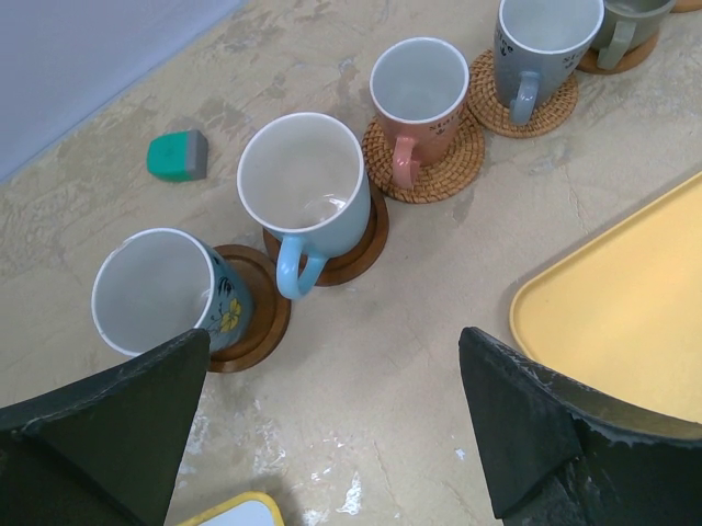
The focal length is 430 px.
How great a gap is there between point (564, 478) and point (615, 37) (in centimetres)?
36.9

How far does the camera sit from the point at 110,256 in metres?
0.27

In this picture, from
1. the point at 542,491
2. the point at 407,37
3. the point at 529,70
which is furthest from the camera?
the point at 407,37

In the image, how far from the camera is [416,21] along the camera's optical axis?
1.375 feet

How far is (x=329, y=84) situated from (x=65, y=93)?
0.28m

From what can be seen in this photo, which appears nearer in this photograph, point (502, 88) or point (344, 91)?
point (502, 88)

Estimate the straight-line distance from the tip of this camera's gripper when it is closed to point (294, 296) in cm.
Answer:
12.6

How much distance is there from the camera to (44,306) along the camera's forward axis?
39.7 cm

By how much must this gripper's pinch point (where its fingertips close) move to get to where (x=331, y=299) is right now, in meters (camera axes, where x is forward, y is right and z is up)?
(0.210, -0.012, -0.003)

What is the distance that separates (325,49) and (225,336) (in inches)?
11.91

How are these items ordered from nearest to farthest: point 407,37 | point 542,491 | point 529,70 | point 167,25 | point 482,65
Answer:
point 542,491 → point 529,70 → point 482,65 → point 407,37 → point 167,25

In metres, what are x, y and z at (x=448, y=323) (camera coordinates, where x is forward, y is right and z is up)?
(0.339, 0.073, -0.045)

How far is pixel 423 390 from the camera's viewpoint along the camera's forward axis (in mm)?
329

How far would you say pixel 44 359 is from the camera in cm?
38.3

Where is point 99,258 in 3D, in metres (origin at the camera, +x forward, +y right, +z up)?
(0.402, -0.244, 0.008)

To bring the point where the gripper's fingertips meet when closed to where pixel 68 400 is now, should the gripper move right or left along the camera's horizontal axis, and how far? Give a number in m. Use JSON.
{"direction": "left", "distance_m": 0.049}

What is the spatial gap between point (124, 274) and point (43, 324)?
0.606 ft

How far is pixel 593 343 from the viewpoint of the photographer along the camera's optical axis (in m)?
0.32

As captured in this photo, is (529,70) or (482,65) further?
(482,65)

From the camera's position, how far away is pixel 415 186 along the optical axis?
0.37 m

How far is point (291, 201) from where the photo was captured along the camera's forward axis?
33.4 cm

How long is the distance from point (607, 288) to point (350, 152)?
0.728ft

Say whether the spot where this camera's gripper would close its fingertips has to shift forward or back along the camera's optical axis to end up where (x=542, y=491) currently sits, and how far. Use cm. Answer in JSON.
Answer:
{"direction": "back", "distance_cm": 6.3}

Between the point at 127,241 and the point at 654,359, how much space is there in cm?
37.6

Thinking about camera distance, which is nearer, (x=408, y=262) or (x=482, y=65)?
(x=408, y=262)

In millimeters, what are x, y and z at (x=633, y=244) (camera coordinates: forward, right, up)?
(331, 217, 17)

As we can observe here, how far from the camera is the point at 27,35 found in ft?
1.25
